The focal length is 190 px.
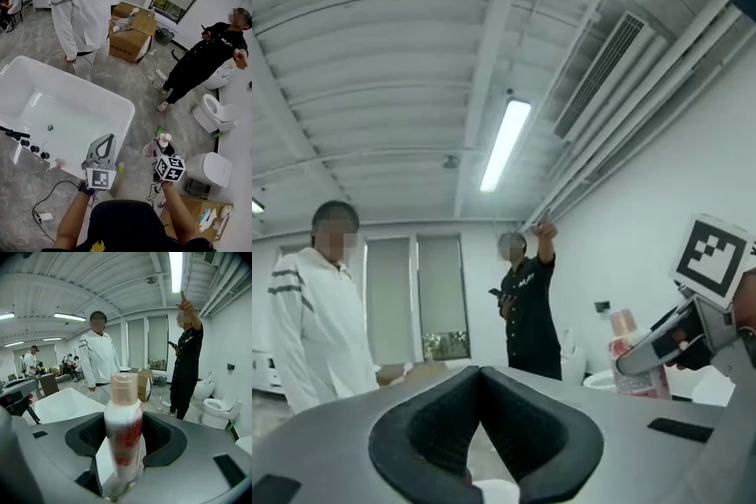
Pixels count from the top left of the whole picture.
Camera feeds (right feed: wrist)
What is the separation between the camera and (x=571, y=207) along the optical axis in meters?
2.894

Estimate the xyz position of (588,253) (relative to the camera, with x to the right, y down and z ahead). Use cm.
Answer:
(115.3, 0.4, 259.9)

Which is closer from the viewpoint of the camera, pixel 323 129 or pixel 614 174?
pixel 323 129

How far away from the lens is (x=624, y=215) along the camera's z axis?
206.8 centimetres

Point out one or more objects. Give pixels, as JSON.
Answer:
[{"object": "bottle", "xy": [643, 381]}]

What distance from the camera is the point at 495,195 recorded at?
298.6 centimetres

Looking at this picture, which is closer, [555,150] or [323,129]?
[323,129]

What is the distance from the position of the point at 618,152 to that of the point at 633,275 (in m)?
1.380

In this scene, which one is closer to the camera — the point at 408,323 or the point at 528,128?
the point at 528,128

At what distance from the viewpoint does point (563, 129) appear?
180.3 centimetres

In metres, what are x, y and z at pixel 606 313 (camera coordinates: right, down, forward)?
(1.298, 0.725, 2.225)

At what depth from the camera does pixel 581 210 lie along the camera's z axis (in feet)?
8.929

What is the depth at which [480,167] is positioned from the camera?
2.353 metres

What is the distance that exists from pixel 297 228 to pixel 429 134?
2.850 meters

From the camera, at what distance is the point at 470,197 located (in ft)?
9.500

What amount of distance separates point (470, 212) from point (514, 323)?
2.408 m

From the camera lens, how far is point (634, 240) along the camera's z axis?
6.403 ft

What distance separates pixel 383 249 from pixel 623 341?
3.424 meters
